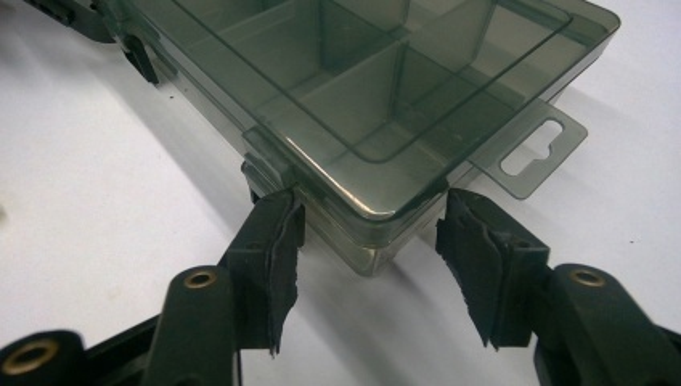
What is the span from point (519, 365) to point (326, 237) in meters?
0.073

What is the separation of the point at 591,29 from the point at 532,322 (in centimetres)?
12.1

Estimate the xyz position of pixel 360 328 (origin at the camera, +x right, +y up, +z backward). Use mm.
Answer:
(7, -44, -114)

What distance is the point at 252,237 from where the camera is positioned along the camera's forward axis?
7.1 cm

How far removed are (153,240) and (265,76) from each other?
78mm

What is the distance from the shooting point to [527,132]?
4.46 inches

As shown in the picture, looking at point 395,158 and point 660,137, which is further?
point 660,137

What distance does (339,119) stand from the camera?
0.102 meters

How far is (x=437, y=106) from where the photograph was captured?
0.106 meters

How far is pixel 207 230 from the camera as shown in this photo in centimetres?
13.3

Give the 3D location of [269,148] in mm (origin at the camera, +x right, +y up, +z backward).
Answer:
(-19, 12, -92)

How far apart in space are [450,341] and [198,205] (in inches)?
4.16

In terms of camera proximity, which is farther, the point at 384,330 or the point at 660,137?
the point at 660,137

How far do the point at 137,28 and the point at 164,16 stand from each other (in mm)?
42

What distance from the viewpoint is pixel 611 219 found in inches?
5.42

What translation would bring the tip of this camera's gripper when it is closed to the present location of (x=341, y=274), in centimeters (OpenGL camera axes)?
(-0.8, -2.2, -1.2)

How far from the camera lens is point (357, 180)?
0.089 m

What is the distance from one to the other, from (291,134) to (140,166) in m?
0.089

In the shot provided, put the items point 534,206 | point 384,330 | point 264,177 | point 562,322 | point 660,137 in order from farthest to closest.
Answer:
point 660,137 > point 534,206 > point 384,330 > point 264,177 > point 562,322

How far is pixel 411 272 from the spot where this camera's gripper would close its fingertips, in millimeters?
30

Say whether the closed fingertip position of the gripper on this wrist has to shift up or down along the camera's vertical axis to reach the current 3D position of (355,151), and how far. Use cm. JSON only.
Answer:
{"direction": "up", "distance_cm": 1.8}

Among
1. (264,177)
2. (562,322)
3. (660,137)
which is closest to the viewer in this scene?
(562,322)

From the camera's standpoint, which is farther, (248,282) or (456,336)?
(456,336)

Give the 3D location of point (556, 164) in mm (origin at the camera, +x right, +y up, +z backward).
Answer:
(69, 9, -110)

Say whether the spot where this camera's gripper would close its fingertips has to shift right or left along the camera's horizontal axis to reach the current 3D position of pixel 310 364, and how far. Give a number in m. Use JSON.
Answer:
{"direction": "left", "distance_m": 0.018}

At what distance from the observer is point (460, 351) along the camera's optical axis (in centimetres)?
11.1

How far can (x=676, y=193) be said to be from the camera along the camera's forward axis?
14.5 cm
